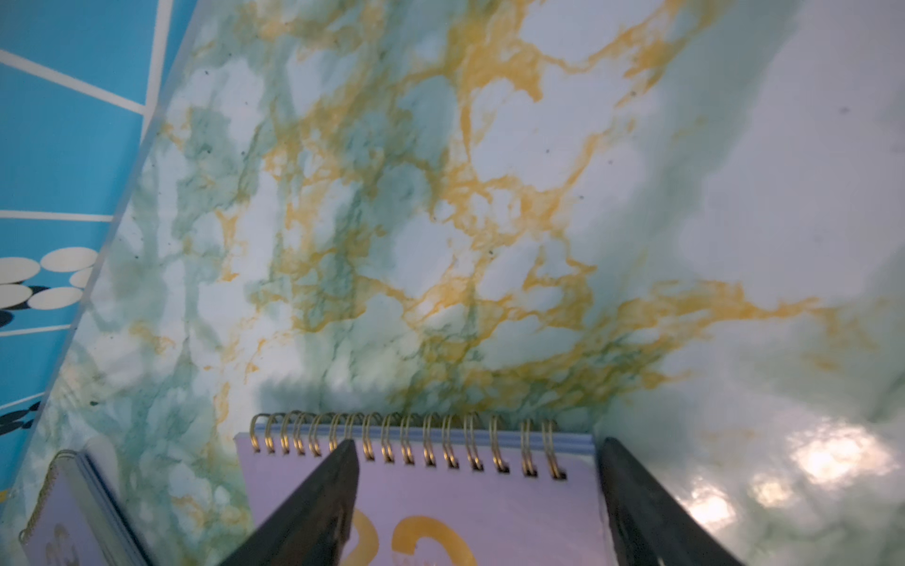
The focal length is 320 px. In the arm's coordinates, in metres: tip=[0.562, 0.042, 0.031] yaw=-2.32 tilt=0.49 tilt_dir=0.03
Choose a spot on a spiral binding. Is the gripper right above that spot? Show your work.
Spiral binding: at (406, 440)
Going straight down, the gripper lands at: (477, 446)
Offset right in the image ≈ -0.026 m
Offset up in the image ≈ -0.004 m
Image right, in the arm's axes = (cos(yaw), sin(yaw)) = (cos(-2.32), sin(-2.32)) = (-0.681, -0.732)
Image up, in the arm's axes = (-sin(yaw), cos(yaw)) = (0.732, -0.681)
Move = offset right × image right + offset up × image up = -0.026 × (-0.681, -0.732) + (-0.004) × (0.732, -0.681) = (0.015, 0.022) m
New position = tip + move = (0.562, 0.042) + (0.015, 0.022) = (0.577, 0.064) m
Distance to move = √(0.015² + 0.022²) = 0.027 m
Lined up (within 0.02 m)? 0.027 ≥ 0.02, so no
